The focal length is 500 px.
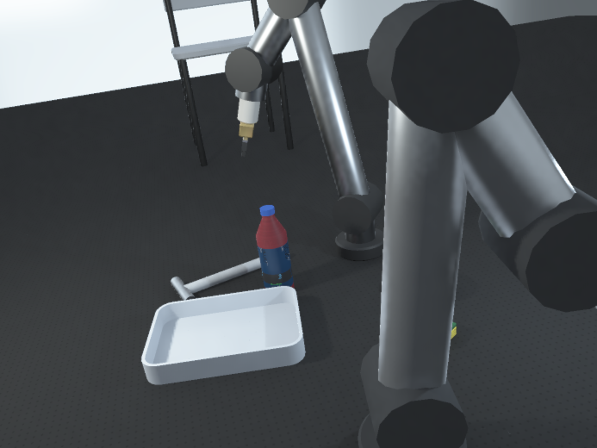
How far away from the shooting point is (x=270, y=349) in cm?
85.8

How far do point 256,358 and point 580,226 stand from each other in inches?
22.63

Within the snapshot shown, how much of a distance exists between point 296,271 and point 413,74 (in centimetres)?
80.2

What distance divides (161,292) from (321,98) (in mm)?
578

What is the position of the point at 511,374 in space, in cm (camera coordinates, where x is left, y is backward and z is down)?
(-33.8, -79.7, 23.9)

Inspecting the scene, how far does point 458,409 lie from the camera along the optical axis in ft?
1.88

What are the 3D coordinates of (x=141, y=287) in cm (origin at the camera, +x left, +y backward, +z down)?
(38.1, -119.6, 15.4)

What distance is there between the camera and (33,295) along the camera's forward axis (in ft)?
4.00

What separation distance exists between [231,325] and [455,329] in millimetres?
431

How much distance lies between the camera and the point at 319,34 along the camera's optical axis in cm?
103.5

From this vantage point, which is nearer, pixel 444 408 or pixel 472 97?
pixel 472 97

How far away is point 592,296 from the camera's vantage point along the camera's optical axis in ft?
1.59

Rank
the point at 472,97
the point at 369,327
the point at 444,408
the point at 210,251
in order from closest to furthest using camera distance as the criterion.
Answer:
1. the point at 472,97
2. the point at 444,408
3. the point at 369,327
4. the point at 210,251

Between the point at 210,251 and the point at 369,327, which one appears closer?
the point at 369,327

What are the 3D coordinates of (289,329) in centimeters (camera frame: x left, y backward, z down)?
(1.9, -96.7, 20.6)

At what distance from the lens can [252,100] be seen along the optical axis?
3.794 ft

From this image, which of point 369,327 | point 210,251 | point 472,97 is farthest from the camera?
point 210,251

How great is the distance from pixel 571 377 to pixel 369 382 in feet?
1.18

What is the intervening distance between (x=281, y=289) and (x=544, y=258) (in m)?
0.64

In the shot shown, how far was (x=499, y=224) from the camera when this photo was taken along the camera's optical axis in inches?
19.73

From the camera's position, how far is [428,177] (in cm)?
47.5

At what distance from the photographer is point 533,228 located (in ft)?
1.55
